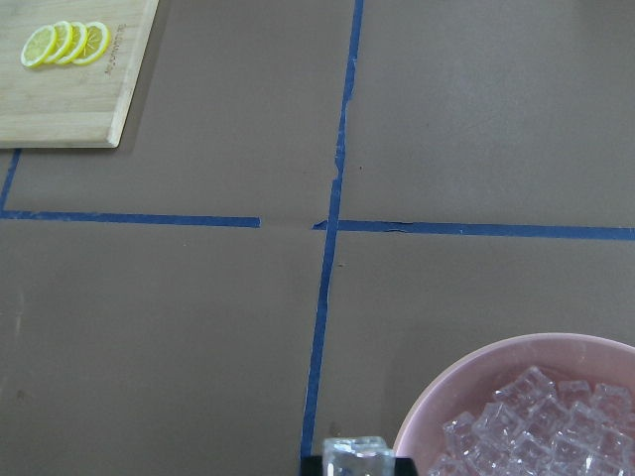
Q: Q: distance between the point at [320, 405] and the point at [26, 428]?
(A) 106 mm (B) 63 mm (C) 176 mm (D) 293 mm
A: (D)
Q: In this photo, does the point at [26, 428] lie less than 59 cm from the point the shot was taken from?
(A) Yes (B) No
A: (A)
